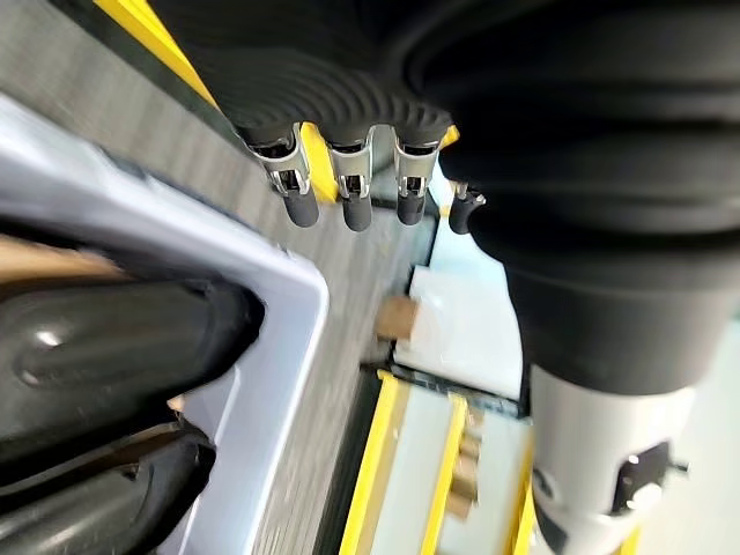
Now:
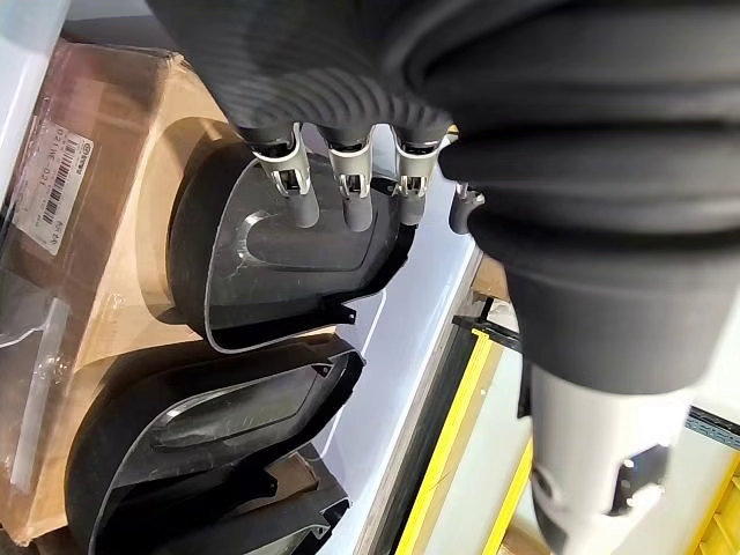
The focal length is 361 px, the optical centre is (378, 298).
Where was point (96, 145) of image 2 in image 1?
out of view
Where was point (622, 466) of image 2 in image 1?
on the gripper
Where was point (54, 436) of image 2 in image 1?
out of view
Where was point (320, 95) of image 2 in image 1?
on the gripper
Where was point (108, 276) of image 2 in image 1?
out of view
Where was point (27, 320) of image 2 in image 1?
out of view
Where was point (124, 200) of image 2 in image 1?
out of view
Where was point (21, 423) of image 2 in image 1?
out of view
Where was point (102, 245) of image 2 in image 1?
out of view
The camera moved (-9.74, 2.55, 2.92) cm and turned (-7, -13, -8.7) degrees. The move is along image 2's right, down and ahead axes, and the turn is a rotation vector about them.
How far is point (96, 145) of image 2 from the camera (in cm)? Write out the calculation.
Match in image 1: out of view, so can't triangulate
Depth ~ 25.1 cm
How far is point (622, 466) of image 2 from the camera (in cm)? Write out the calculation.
Match in image 1: it moves with the camera, so can't triangulate
Depth ~ 5.9 cm
